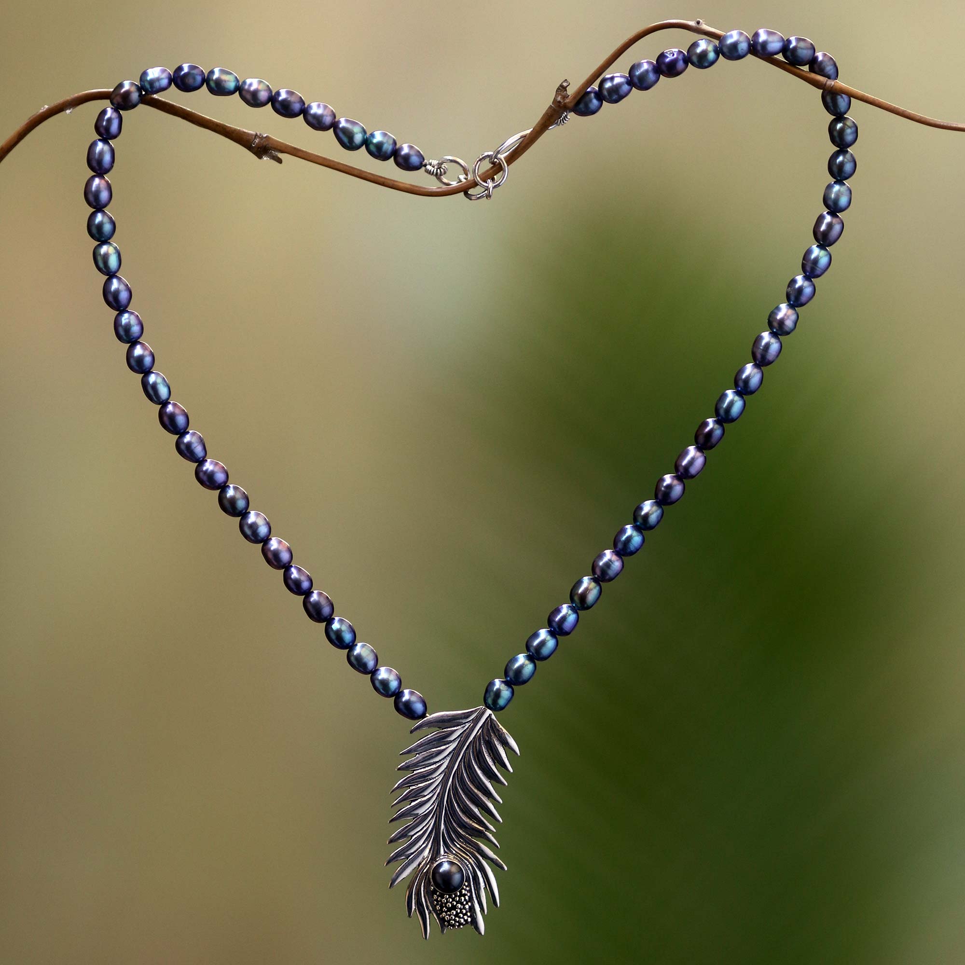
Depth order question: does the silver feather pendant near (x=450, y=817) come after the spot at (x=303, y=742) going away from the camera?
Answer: No
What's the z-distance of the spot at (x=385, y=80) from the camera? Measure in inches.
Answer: 15.7in
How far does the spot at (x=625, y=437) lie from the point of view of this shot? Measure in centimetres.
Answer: 39.1cm
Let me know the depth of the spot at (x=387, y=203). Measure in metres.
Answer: 0.402m
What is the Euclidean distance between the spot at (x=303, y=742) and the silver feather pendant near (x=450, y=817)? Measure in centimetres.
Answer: 9.2cm
